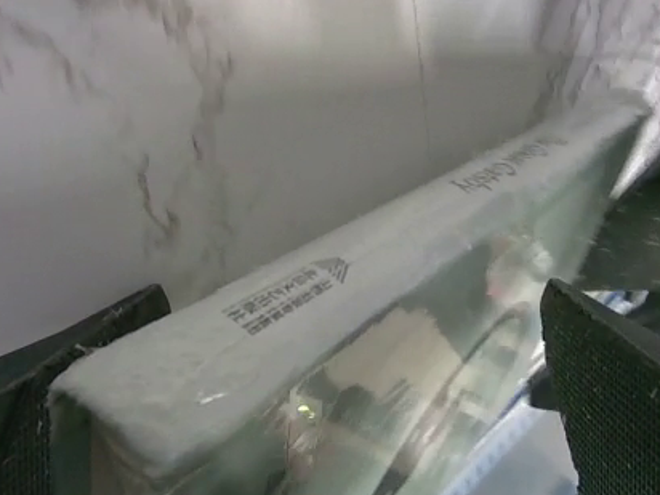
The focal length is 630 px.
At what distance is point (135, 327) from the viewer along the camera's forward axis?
13.3cm

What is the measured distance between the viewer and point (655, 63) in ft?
0.896

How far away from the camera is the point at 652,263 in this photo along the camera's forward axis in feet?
0.798

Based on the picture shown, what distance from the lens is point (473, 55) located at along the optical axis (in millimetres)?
182

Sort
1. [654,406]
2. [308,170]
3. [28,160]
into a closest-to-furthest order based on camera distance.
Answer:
[654,406], [28,160], [308,170]

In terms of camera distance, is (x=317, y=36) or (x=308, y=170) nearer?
(x=317, y=36)

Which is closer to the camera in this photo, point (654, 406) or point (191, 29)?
point (654, 406)

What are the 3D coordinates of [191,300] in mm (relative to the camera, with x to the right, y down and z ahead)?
(-35, 13, 160)

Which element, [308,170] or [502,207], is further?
[308,170]

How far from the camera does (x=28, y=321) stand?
13.3cm

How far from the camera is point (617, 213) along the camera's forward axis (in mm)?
237

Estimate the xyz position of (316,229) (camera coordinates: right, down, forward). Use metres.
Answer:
(-0.004, -0.005, 0.178)

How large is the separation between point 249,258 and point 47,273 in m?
0.052

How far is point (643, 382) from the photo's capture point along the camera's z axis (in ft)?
0.311

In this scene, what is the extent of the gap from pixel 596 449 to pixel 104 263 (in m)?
0.106

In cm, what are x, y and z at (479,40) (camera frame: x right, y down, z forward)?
(4.4, -6.1, 18.1)

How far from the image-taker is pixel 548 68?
0.215 meters

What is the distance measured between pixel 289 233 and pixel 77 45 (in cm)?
7.7

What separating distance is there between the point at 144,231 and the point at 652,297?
0.461 ft

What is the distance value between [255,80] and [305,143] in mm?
25

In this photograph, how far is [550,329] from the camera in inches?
5.61

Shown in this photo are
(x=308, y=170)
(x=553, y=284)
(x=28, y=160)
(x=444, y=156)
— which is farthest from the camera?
(x=444, y=156)

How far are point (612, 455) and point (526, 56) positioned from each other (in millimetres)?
137
